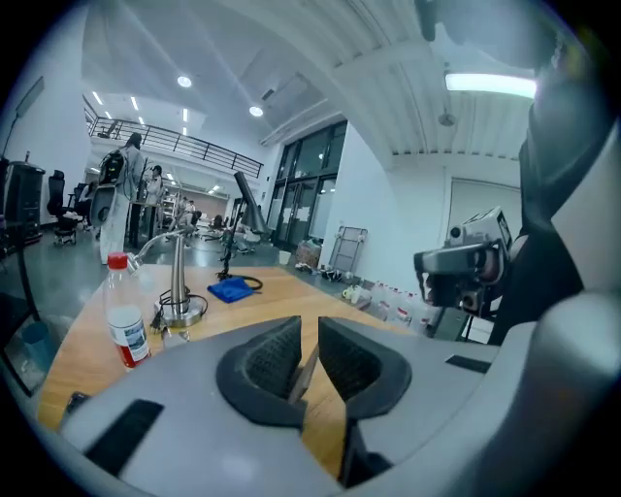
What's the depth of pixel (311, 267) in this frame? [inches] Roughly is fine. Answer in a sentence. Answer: In this image, the depth of pixel (311, 267) is roughly 126 in.
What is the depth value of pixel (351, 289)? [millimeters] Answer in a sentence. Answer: Pixel (351, 289) has a depth from the camera of 2180 mm.
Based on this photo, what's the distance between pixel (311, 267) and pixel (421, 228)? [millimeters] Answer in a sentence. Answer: In the real scene, pixel (311, 267) and pixel (421, 228) are separated by 2241 mm, point to point.
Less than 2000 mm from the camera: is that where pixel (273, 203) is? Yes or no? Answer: no
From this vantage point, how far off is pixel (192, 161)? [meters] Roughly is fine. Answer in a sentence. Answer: The z-distance from the camera to pixel (192, 161) is 3.65 m.
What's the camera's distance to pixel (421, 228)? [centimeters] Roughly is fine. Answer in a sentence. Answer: The camera sees pixel (421, 228) at a depth of 202 cm.
